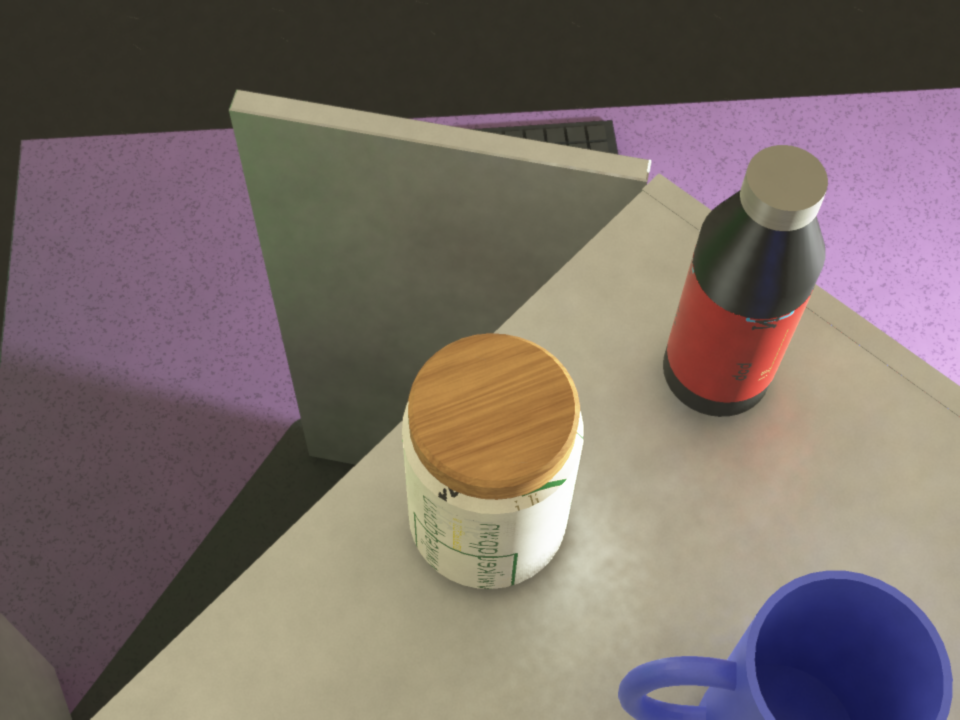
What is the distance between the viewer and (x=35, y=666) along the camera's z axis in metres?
0.92

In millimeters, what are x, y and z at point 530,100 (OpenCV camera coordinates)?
(81, -419, 2146)

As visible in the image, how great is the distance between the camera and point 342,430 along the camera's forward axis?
101.8 cm

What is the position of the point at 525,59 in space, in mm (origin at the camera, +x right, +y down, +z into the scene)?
(75, -494, 2186)

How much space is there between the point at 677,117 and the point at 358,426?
18.21 inches

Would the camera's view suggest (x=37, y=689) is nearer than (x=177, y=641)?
No

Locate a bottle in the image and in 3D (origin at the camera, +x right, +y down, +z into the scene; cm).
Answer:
[748,284], at (10.4, -2.9, 51.6)

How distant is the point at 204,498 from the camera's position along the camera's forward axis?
3.476ft

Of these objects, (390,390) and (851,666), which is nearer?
(851,666)

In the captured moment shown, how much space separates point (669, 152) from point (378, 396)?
16.96 inches

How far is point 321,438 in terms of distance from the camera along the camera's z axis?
3.411 feet

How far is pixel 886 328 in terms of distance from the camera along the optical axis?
1.15 meters

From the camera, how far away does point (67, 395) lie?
1.10 m

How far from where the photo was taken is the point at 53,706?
3.016 ft

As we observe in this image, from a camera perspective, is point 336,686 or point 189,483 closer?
point 336,686

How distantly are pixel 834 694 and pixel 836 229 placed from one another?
0.72 metres

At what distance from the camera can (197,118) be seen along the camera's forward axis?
2117 millimetres

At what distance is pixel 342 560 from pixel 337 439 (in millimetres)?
464

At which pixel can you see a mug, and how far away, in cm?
(813, 660), 53.6 cm
